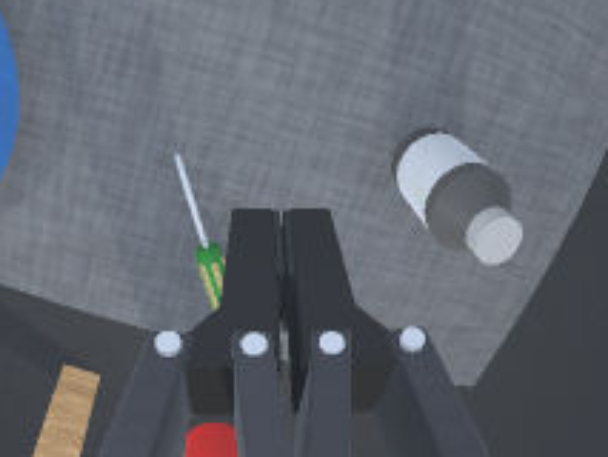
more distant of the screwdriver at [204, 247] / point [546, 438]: point [546, 438]
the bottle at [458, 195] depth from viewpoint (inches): 11.9
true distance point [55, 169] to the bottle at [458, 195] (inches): 10.7
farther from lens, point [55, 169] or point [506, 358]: point [506, 358]
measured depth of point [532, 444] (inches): 81.5
